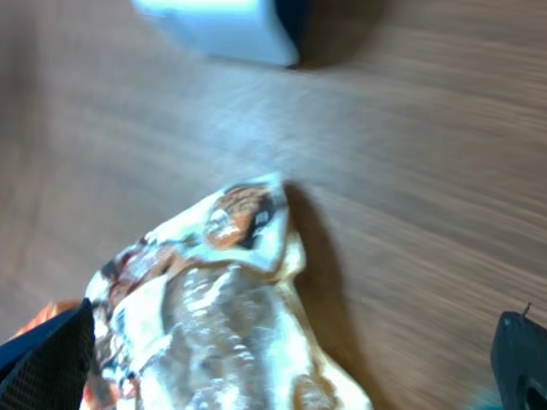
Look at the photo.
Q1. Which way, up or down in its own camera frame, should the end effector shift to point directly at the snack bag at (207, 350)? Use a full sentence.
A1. As shown by the wrist cam, the gripper reaches the snack bag at (207, 350) in aim by moving down.

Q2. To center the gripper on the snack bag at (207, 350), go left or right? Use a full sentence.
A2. In the photo, the snack bag at (207, 350) is found to the left of the gripper.

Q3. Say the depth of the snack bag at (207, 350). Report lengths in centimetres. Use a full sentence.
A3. In camera coordinates, the snack bag at (207, 350) has a depth of 21.6 centimetres.

